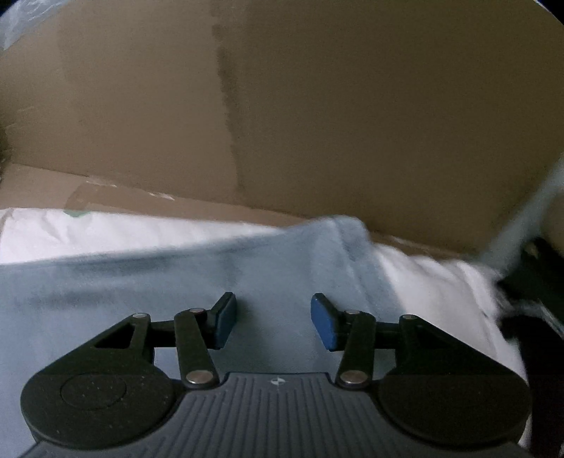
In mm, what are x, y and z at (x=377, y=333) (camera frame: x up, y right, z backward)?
(-32, 32, -86)

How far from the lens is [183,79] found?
0.405ft

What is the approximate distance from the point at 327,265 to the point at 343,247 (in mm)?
15

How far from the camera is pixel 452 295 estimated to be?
0.506 feet

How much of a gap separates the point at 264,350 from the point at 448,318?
0.384 feet

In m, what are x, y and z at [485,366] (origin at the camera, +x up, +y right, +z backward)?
(-0.035, 0.056, -0.051)

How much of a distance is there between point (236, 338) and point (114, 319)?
0.080 meters

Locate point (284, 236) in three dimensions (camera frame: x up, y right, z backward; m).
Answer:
(0.004, -0.001, -0.170)

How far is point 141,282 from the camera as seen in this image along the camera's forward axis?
145mm

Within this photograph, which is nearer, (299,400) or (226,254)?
(299,400)

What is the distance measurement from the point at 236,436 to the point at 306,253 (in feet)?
0.426

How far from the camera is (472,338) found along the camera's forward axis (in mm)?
130

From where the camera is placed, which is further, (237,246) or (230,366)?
(237,246)

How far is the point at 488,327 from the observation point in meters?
0.139

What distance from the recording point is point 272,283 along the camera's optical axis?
0.493 feet

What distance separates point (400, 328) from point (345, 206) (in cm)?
11.1

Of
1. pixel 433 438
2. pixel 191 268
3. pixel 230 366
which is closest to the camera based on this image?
pixel 433 438

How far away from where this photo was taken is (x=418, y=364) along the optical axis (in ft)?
0.185

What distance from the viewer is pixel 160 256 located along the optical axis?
0.508 ft

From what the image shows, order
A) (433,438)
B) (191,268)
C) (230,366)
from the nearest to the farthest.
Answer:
(433,438) → (230,366) → (191,268)

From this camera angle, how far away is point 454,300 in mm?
151

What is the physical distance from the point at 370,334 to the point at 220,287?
0.094m

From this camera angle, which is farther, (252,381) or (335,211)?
(335,211)
